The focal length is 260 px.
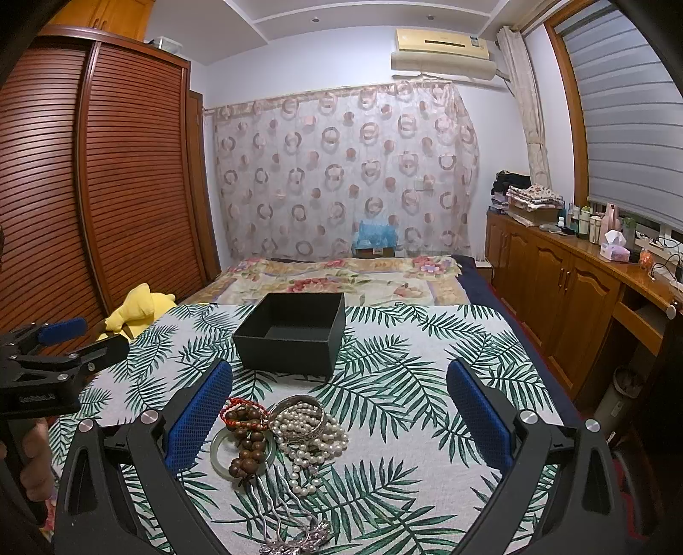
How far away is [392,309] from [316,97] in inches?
83.83

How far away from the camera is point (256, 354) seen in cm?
32.0

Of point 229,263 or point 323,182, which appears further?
point 229,263

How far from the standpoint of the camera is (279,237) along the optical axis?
230.9cm

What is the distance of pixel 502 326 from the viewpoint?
1.203ft

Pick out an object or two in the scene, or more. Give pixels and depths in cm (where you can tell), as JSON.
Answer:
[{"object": "red cord bracelet", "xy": [238, 420]}, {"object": "open black box", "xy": [295, 341], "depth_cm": 29.8}, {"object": "bed", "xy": [342, 277], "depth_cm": 139.2}, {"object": "pale bangle", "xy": [219, 452]}, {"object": "silver hairpin", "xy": [295, 548]}, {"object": "brown bead bracelet", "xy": [247, 452]}]

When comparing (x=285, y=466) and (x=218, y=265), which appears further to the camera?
(x=218, y=265)

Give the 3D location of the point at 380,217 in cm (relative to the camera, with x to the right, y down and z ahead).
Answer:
(34.1, -59.5, 214.8)

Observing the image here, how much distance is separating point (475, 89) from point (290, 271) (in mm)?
2163

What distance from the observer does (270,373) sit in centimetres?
33.1

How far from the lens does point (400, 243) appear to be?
86.19 inches

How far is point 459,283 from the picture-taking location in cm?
121.2

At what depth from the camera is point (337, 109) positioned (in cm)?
181.6

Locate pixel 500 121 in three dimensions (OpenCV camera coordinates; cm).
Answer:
(138.7, -143.7, 161.8)

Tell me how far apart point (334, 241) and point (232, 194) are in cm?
105.6

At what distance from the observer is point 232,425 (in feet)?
0.75

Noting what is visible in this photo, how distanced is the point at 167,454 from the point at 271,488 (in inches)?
7.24

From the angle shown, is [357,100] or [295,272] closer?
[295,272]
